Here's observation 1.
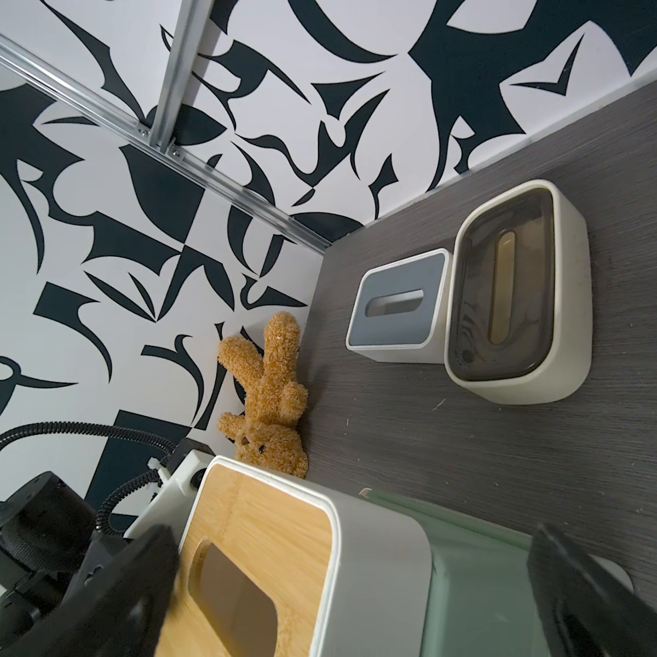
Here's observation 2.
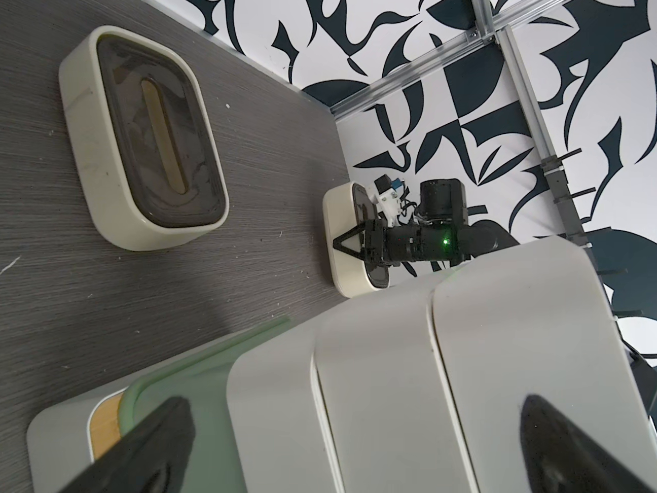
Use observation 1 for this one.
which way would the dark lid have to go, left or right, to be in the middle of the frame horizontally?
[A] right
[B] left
[B]
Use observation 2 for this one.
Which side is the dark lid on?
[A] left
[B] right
[A]
